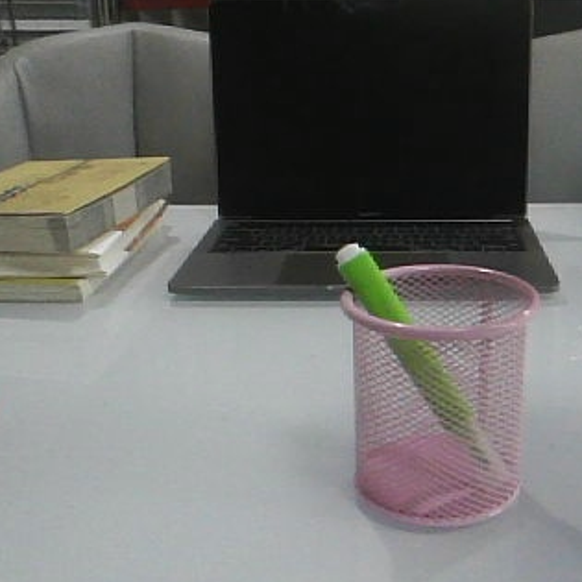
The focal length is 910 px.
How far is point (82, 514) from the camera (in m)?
0.428
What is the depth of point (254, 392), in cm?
54.9
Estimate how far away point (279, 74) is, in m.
0.861
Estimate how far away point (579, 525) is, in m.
0.417
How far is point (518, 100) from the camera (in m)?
0.859
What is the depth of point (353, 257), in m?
0.411
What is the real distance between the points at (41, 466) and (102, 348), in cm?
15.7
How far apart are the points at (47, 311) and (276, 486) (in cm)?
33.9
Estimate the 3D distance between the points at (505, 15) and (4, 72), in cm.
71.6
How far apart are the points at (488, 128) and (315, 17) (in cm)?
19.3
